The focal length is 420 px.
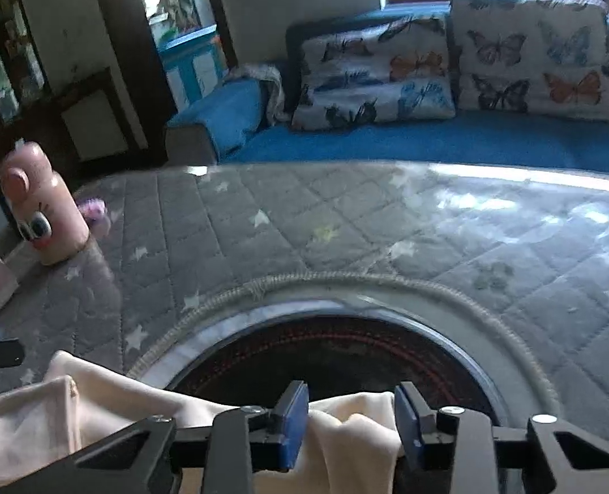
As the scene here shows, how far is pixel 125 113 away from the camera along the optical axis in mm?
2473

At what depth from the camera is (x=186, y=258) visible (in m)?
0.406

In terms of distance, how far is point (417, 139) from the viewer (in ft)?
4.100

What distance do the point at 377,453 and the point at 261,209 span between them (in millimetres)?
326

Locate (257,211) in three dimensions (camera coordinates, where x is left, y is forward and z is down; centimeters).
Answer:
(5.0, 44.5, -3.8)

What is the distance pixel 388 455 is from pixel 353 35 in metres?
1.658

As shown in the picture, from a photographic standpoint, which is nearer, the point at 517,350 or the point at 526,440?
the point at 526,440

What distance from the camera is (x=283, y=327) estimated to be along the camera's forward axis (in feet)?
0.987

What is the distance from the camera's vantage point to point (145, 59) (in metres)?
2.363

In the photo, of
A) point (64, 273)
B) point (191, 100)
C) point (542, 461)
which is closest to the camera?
point (542, 461)

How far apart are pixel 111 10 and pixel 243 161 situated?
1.675 metres

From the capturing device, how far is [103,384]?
0.232 m

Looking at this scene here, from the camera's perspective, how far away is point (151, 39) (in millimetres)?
2348

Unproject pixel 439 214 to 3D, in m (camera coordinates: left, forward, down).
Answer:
(-0.120, 0.366, -0.031)

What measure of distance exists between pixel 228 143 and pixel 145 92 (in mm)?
1424

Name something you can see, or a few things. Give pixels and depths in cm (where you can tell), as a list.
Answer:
- blue sofa (462, 141): 119.4 cm
- grey quilted star-patterned table cover (292, 237): 39.0 cm
- pale ring (349, 350)

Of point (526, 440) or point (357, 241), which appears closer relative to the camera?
point (526, 440)

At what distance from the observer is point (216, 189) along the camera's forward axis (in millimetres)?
517
